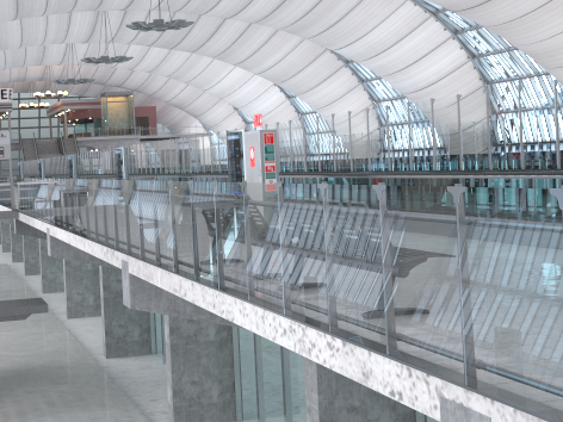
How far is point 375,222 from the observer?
21.8 ft

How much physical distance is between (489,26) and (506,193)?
56.2m

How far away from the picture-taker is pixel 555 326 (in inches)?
191

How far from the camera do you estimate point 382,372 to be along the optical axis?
22.1 ft

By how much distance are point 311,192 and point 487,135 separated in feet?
34.4

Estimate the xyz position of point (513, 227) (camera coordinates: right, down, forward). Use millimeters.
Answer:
(1095, 73, 5126)

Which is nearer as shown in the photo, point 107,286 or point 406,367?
point 406,367

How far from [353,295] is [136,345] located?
28970 mm

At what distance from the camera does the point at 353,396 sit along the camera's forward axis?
16089 millimetres

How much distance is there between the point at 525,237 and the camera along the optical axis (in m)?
5.03

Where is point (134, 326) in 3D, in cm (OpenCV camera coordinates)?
(-491, 383, 3520)

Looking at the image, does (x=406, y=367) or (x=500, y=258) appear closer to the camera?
(x=500, y=258)

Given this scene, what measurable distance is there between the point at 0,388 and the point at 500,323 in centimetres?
2707

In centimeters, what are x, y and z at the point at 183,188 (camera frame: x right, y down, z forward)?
(-107, -24, 1144)

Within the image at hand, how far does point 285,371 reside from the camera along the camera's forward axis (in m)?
22.2

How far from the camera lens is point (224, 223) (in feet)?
32.6

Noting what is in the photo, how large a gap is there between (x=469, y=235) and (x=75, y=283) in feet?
132

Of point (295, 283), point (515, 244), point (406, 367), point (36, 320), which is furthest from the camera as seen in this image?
point (36, 320)

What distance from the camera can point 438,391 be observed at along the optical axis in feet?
19.8

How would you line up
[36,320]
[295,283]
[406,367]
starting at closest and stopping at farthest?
[406,367] < [295,283] < [36,320]

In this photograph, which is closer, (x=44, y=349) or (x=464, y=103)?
(x=464, y=103)

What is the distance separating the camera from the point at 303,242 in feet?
25.9

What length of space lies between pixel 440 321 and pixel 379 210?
0.94 m
